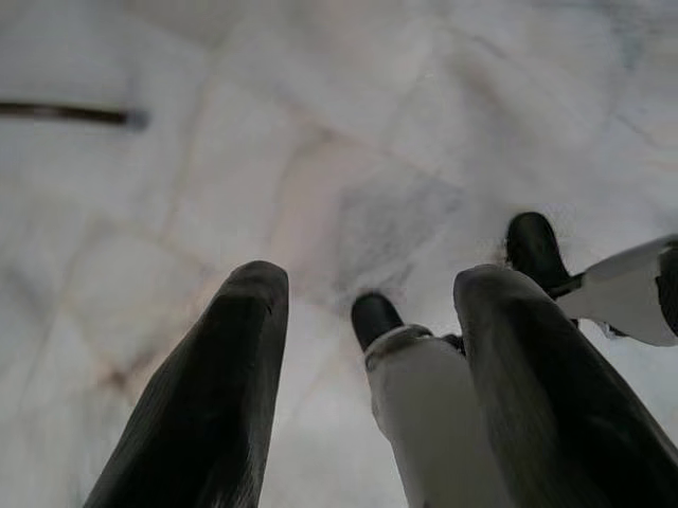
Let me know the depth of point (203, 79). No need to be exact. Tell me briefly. From the lens, point (203, 79) is about 64 centimetres away.
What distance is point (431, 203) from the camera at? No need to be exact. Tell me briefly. Looking through the camera, point (431, 203) is about 66 centimetres away.
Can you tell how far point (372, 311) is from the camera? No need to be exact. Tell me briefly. Seen from the camera, point (372, 311) lies at a depth of 63 centimetres.
